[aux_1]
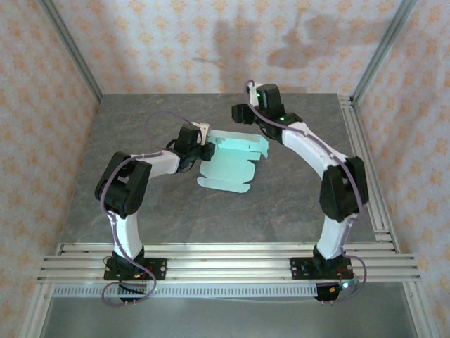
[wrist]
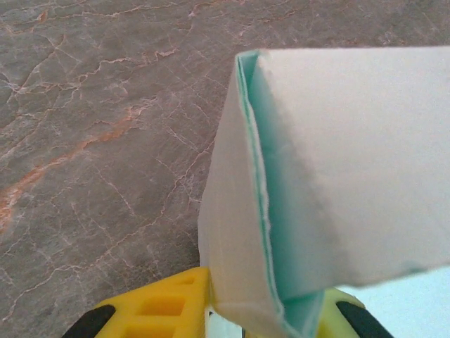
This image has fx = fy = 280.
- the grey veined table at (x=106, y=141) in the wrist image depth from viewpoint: 5.9 inches
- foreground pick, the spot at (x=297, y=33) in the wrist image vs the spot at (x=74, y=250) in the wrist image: the spot at (x=74, y=250) in the wrist image
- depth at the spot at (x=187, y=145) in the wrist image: 6.3 inches
